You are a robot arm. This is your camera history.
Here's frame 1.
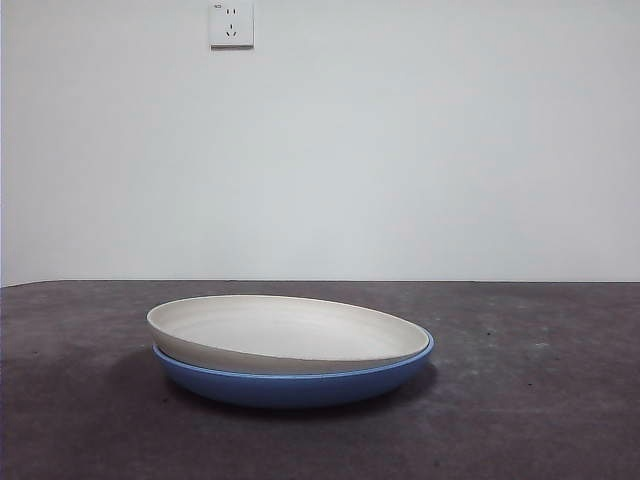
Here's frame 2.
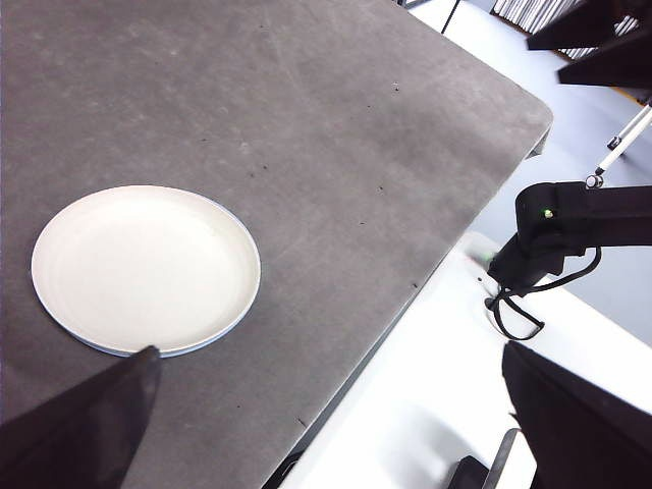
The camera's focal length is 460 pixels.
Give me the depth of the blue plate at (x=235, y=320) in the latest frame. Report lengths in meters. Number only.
0.453
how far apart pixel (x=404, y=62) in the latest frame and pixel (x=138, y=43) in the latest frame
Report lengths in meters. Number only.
0.475
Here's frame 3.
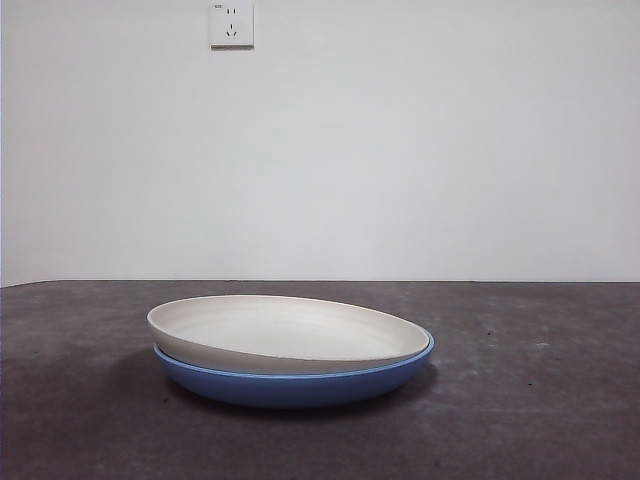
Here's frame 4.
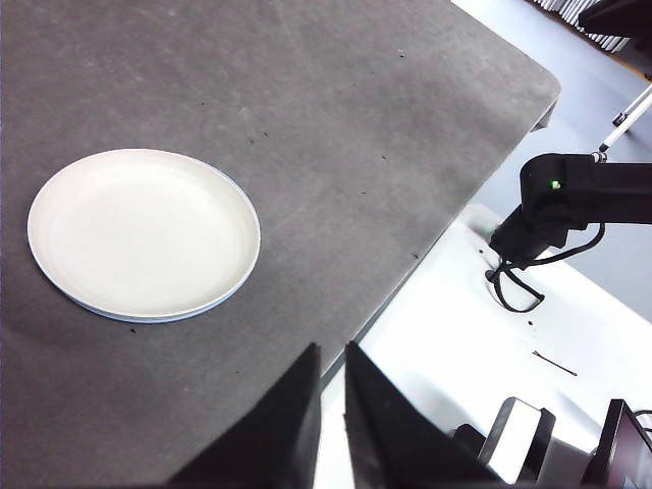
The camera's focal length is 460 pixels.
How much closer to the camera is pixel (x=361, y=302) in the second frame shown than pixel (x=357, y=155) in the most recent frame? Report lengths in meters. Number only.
0.102
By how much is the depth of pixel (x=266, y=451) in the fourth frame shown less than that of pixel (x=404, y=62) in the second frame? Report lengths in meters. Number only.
0.819
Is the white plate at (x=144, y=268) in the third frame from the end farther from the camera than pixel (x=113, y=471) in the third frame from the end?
yep
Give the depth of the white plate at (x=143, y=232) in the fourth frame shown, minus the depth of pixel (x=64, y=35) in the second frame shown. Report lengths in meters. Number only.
-0.191
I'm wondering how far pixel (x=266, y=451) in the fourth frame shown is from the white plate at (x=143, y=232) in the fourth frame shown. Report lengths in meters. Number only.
0.434
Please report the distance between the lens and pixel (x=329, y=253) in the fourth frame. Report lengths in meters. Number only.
0.525
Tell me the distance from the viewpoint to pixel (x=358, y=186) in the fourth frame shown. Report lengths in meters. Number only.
0.597
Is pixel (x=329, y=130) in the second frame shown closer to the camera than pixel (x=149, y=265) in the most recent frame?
nope
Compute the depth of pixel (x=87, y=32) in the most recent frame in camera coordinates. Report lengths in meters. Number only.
0.607
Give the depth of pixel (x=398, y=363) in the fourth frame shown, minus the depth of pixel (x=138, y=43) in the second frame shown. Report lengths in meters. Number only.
-0.224
